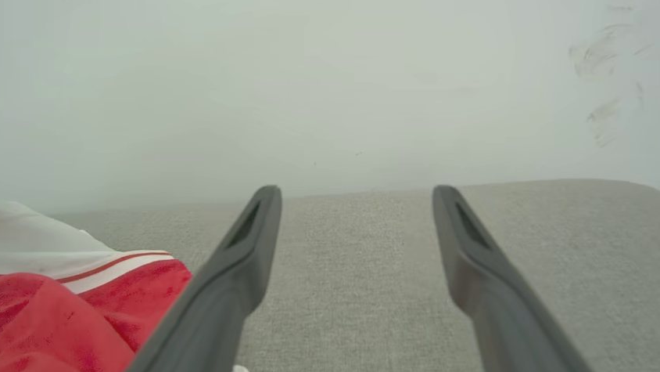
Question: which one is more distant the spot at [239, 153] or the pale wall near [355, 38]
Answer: spot at [239, 153]

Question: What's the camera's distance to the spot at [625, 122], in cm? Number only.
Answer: 54.1

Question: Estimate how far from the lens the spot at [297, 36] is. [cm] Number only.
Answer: 53.1

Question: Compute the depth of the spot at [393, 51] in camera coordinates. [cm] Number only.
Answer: 52.8

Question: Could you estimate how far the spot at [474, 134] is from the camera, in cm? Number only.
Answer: 57.0

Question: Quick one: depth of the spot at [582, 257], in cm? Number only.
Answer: 29.2

